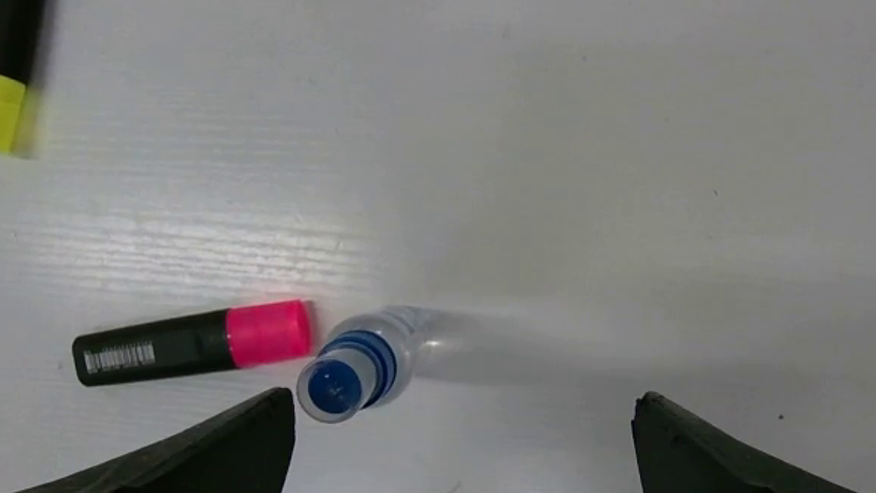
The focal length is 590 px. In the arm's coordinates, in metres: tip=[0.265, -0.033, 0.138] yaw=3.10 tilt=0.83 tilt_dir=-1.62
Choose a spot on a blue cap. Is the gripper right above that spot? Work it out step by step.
Blue cap: pixel (332, 381)
Going straight down, the gripper lands at: (472, 357)
Offset right in the picture ≈ -0.032 m
Offset up in the picture ≈ 0.007 m, after correcting for the viewing angle (in raw pixels, the point is below the landing spot)
Picture right, in the arm's axes = (cos(yaw), sin(yaw)) = (cos(3.10), sin(3.10)) = (-0.999, 0.042)
Picture up, in the arm's axes = (-sin(yaw), cos(yaw)) = (-0.042, -0.999)
Move = offset right × picture right + offset up × picture up = -0.032 × (-0.999, 0.042) + 0.007 × (-0.042, -0.999) = (0.032, -0.008) m
Target = tip + move = (0.265, -0.033) + (0.032, -0.008) = (0.297, -0.041) m
Distance to move = √(0.032² + (-0.008)²) = 0.033 m
Lined up (within 0.02 m)? 0.033 ≥ 0.02, so no
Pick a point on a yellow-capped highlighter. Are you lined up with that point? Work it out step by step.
Yellow-capped highlighter: pixel (23, 15)
Going straight down, the gripper lands at: (472, 357)
Offset right in the picture ≈ -0.192 m
Offset up in the picture ≈ 0.150 m
Picture right, in the arm's axes = (cos(yaw), sin(yaw)) = (cos(3.10), sin(3.10)) = (-0.999, 0.042)
Picture up, in the arm's axes = (-sin(yaw), cos(yaw)) = (-0.042, -0.999)
Move = offset right × picture right + offset up × picture up = -0.192 × (-0.999, 0.042) + 0.150 × (-0.042, -0.999) = (0.186, -0.158) m
Target = tip + move = (0.265, -0.033) + (0.186, -0.158) = (0.451, -0.191) m
Distance to move = √(0.186² + (-0.158)²) = 0.244 m
Lined up (within 0.02 m)? 0.244 ≥ 0.02, so no
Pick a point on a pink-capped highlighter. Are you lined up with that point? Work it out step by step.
Pink-capped highlighter: pixel (256, 335)
Going straight down, the gripper lands at: (472, 357)
Offset right in the picture ≈ -0.094 m
Offset up in the picture ≈ 0.012 m
Picture right, in the arm's axes = (cos(yaw), sin(yaw)) = (cos(3.10), sin(3.10)) = (-0.999, 0.042)
Picture up, in the arm's axes = (-sin(yaw), cos(yaw)) = (-0.042, -0.999)
Move = offset right × picture right + offset up × picture up = -0.094 × (-0.999, 0.042) + 0.012 × (-0.042, -0.999) = (0.093, -0.016) m
Target = tip + move = (0.265, -0.033) + (0.093, -0.016) = (0.358, -0.049) m
Distance to move = √(0.093² + (-0.016)²) = 0.094 m
Lined up (within 0.02 m)? 0.094 ≥ 0.02, so no
